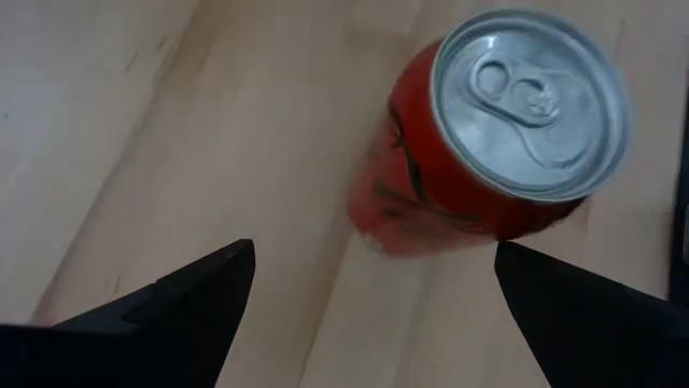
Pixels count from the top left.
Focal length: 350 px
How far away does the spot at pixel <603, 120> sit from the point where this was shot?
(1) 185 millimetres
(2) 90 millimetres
2
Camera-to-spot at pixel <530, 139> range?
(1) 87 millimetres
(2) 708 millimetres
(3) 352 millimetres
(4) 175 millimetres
1
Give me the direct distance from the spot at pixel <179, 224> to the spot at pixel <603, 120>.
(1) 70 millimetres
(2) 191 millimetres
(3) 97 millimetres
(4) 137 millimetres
2
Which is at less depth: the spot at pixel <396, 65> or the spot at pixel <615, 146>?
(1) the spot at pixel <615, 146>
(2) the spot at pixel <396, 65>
1
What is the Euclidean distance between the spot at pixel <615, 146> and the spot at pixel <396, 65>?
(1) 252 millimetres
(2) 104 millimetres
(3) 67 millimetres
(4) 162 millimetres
4
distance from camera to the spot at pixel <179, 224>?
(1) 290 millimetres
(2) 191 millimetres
2
